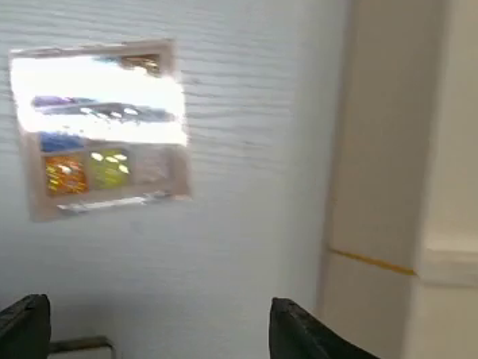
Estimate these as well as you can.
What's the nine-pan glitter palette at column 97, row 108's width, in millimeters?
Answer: 74 millimeters wide.
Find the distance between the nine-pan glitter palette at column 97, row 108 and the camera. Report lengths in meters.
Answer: About 0.235 meters from the camera.
